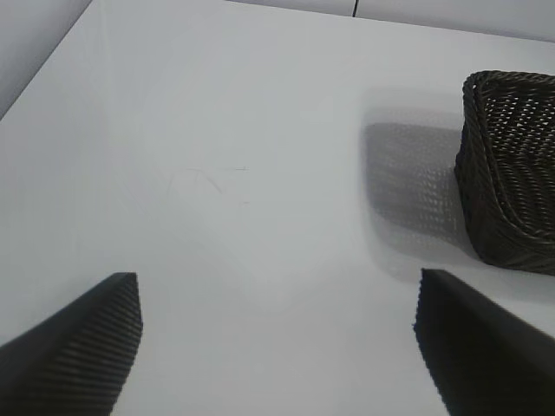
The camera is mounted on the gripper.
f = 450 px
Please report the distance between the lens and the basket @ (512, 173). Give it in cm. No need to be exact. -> 48 centimetres
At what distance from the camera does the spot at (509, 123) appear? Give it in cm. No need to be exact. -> 47 centimetres
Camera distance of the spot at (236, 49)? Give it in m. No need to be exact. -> 0.57 metres
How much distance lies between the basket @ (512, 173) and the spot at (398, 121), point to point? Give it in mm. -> 132 millimetres
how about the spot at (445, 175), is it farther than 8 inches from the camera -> Yes
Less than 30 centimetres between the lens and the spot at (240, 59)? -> No
